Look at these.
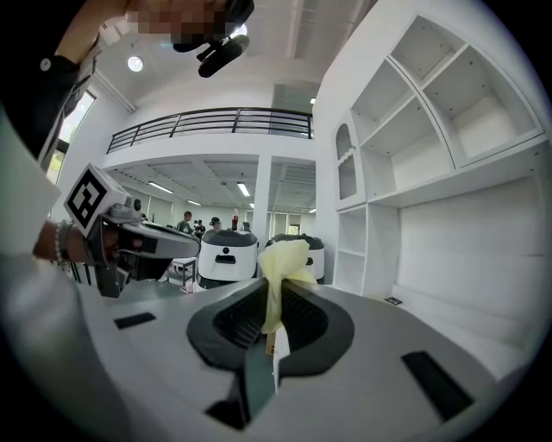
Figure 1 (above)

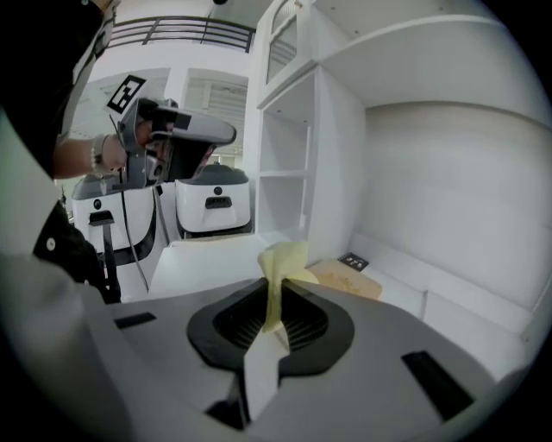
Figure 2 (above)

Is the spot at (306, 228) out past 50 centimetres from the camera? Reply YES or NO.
NO
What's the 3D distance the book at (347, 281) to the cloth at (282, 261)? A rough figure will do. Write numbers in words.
twenty-two centimetres
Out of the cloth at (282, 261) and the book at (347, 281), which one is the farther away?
the book
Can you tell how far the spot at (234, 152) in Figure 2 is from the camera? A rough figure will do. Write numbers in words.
four hundred fifty-four centimetres
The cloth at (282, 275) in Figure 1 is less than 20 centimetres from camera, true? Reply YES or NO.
YES
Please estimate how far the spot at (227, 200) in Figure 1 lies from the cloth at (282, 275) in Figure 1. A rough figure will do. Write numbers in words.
four hundred eighty centimetres
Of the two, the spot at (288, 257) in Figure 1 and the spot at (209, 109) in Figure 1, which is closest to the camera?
the spot at (288, 257) in Figure 1
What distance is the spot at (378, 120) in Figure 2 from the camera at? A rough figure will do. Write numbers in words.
twenty-nine centimetres
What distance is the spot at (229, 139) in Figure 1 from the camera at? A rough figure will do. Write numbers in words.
two hundred two centimetres
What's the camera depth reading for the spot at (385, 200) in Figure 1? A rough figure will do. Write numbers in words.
forty-eight centimetres
